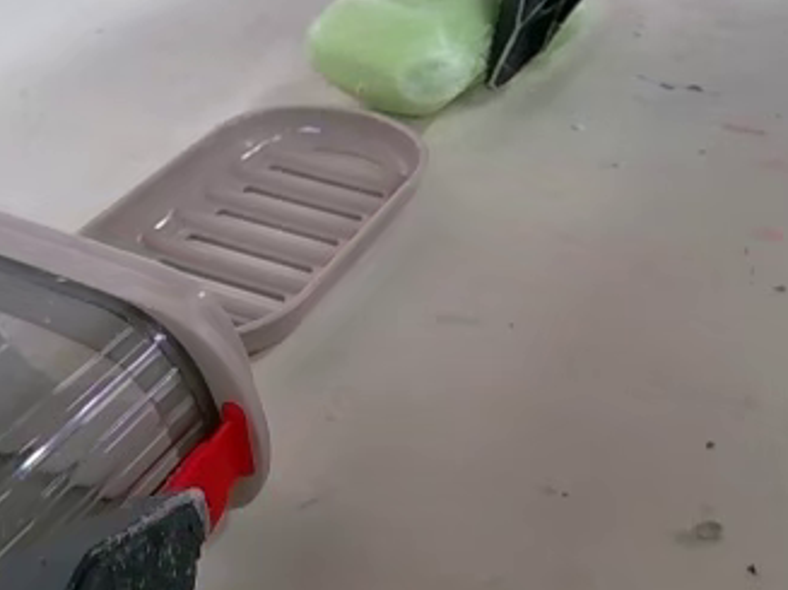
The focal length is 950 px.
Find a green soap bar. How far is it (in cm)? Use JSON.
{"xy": [401, 44], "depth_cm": 26.2}
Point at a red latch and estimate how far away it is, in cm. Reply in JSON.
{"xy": [225, 456], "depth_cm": 13.9}
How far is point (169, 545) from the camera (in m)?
0.092
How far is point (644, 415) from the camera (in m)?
0.183
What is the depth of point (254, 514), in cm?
16.7
